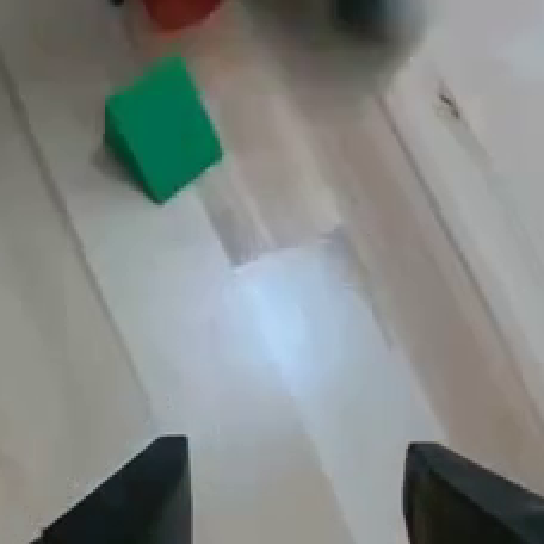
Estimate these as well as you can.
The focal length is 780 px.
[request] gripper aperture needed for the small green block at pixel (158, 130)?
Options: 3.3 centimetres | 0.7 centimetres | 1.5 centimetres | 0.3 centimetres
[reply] 3.3 centimetres
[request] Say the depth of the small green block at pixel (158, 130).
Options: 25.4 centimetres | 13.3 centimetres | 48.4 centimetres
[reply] 25.4 centimetres
